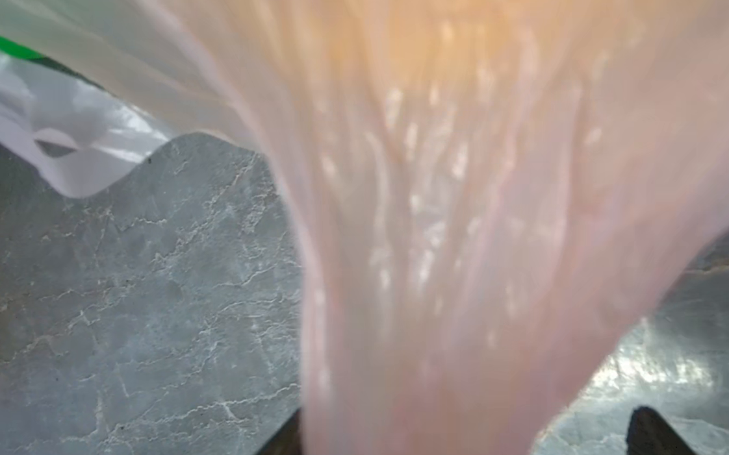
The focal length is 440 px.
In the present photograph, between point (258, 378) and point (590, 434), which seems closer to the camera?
point (590, 434)

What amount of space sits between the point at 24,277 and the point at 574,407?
417 millimetres

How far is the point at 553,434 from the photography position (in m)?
0.16

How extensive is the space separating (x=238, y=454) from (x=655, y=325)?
0.24 meters

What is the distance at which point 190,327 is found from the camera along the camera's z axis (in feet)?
0.96

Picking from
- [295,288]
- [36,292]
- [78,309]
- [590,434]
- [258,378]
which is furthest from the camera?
[36,292]

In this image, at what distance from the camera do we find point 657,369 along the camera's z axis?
0.448 feet

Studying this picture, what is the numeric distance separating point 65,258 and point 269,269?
0.20 m

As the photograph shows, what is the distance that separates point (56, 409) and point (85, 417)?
39 mm

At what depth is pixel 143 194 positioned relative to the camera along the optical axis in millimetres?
304

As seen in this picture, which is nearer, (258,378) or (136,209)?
(258,378)

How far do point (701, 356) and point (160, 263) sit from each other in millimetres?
289

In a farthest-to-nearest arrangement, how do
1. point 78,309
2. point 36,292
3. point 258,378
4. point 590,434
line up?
point 36,292 → point 78,309 → point 258,378 → point 590,434

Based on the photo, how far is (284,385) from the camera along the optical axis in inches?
9.91

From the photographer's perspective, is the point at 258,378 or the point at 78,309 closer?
the point at 258,378

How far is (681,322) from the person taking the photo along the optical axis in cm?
13.0

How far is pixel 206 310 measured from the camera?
283 millimetres

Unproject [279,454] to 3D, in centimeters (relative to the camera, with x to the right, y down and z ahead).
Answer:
(-1.4, 3.9, 9.1)

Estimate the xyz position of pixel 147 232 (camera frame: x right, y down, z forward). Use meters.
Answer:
(-0.125, 0.001, 0.307)

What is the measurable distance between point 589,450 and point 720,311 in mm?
69

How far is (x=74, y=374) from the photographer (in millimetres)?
383

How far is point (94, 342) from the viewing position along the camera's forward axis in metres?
0.36

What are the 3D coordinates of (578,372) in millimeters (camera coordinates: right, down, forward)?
(80, 51, 154)
